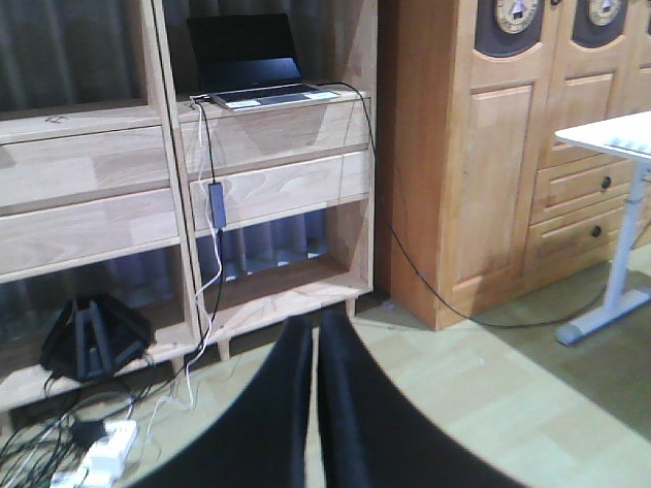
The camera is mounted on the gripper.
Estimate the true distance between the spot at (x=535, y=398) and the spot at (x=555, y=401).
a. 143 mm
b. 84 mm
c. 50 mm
c. 50 mm
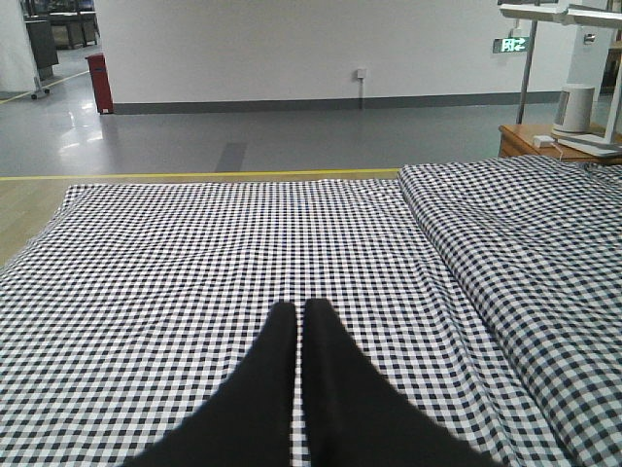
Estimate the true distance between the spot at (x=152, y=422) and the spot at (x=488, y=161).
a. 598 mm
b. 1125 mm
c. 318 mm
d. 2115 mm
b. 1125 mm
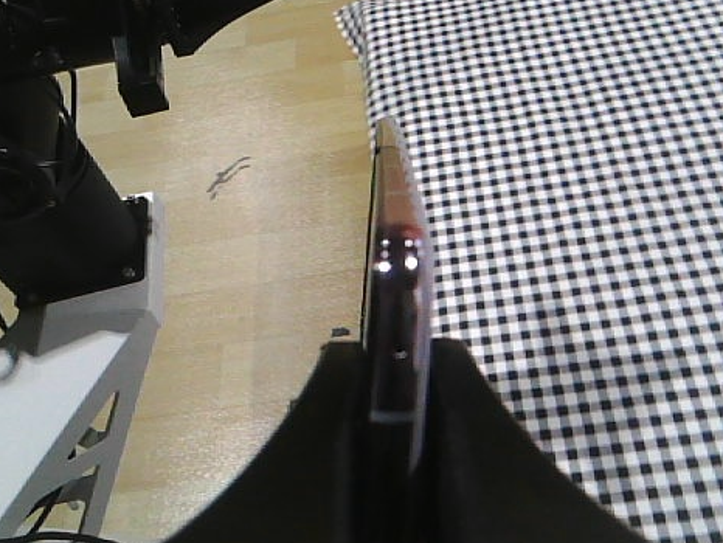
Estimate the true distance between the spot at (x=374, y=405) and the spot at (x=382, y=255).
23 mm.
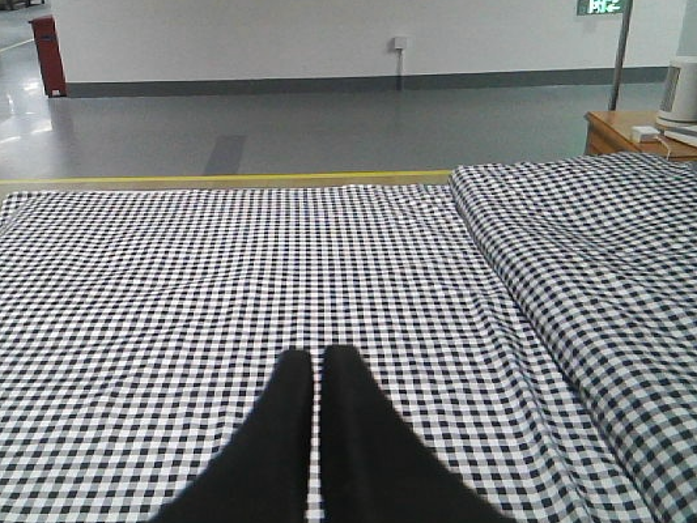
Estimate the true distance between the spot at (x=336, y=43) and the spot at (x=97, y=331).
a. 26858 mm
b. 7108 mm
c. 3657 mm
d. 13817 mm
c. 3657 mm
